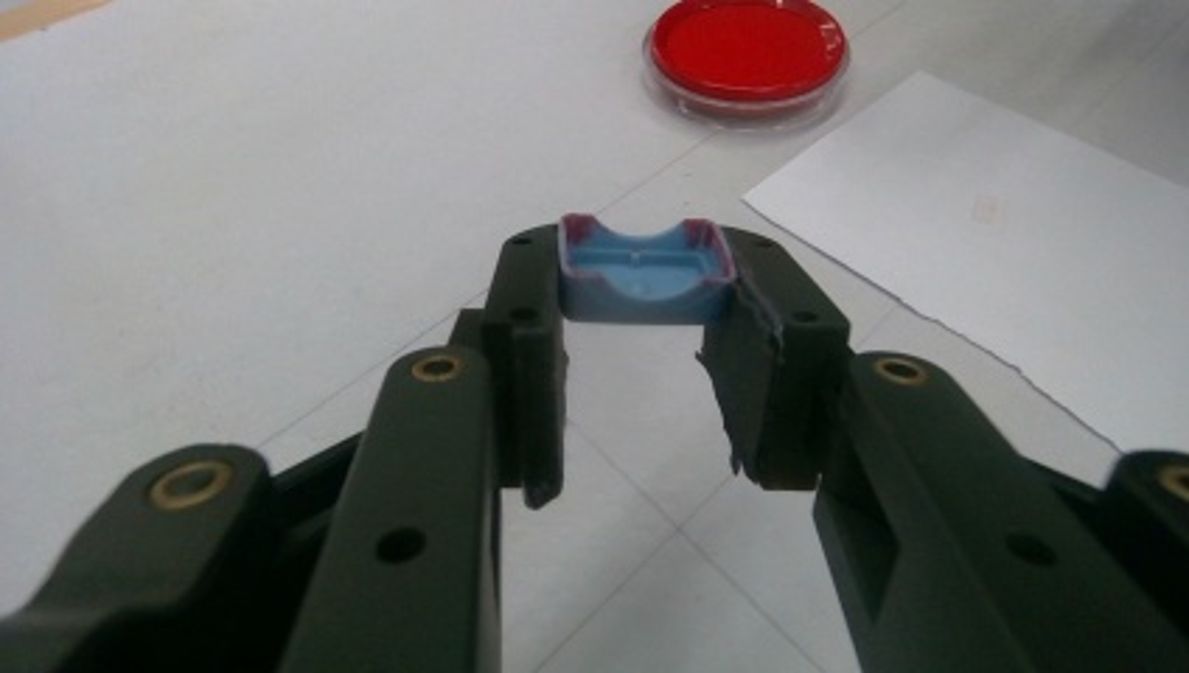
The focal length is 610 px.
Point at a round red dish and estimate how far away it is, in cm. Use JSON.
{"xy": [752, 51], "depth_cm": 23.7}
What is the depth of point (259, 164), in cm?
23.2
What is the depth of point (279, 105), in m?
0.254
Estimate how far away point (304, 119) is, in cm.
24.7
